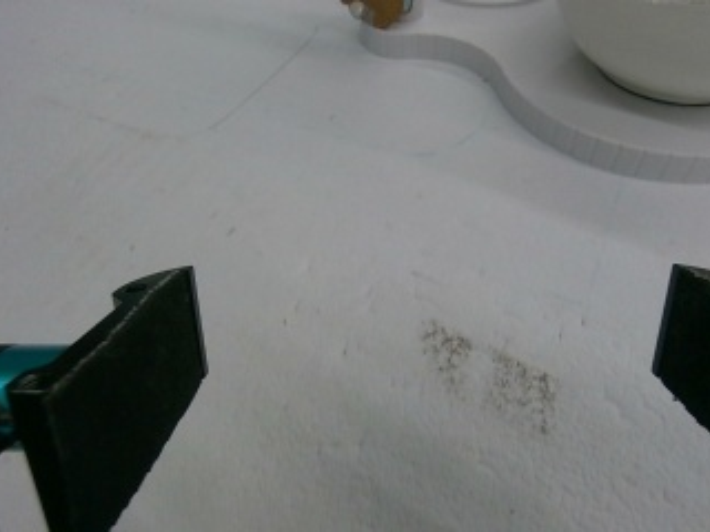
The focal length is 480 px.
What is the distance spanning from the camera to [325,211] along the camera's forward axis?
0.715 feet

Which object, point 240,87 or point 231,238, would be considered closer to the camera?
point 231,238

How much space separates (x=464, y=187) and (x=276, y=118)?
0.370ft

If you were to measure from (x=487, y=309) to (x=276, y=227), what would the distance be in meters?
0.098

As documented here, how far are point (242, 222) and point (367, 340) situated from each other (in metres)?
0.084

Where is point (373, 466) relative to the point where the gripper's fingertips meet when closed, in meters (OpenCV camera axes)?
(-0.008, 0.056, 0.038)

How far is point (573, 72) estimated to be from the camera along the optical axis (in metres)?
0.242

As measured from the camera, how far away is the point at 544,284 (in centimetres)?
18.2

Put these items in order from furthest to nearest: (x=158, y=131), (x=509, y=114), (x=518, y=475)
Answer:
(x=158, y=131)
(x=509, y=114)
(x=518, y=475)

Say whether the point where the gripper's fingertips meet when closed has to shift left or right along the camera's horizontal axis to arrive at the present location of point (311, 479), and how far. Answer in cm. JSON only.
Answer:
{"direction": "left", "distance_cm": 2.7}

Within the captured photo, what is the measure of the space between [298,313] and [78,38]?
29.1cm

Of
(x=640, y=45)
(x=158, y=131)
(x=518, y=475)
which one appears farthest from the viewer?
(x=158, y=131)

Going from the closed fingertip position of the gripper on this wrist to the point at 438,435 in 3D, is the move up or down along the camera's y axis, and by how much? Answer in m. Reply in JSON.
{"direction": "down", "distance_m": 0.048}

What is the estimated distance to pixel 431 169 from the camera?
22.8cm

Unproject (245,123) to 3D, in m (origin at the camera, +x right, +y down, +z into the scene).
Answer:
(-0.059, -0.078, 0.265)

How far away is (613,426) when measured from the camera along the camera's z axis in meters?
0.148

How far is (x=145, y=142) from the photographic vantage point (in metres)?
0.262

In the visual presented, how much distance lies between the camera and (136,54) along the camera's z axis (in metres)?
0.323

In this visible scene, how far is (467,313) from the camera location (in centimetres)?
17.9

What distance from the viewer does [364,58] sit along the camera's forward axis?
29.3cm

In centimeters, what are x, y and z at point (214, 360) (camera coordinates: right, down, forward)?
(-5.1, 3.4, 17.8)

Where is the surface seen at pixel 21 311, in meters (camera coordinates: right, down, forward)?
(-0.136, 0.019, 0.202)

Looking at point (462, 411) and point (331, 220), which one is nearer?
point (462, 411)

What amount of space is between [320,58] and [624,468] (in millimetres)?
266

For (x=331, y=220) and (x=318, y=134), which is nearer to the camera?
(x=331, y=220)

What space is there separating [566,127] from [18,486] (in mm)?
253

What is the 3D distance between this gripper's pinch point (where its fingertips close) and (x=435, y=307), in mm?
73
